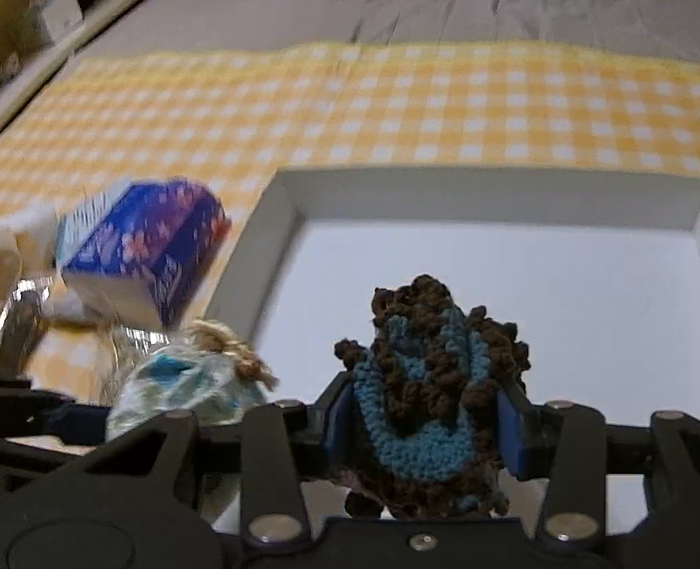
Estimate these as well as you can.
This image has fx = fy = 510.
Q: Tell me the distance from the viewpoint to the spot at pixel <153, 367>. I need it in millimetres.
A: 200 millimetres
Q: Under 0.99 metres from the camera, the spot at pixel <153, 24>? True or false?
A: true
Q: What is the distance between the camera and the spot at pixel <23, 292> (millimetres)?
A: 371 millimetres
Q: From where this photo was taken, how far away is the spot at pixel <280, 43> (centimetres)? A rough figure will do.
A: 62 centimetres
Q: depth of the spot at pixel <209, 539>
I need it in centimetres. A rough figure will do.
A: 6 centimetres
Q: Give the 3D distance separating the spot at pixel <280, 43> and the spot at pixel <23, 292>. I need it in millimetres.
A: 450 millimetres
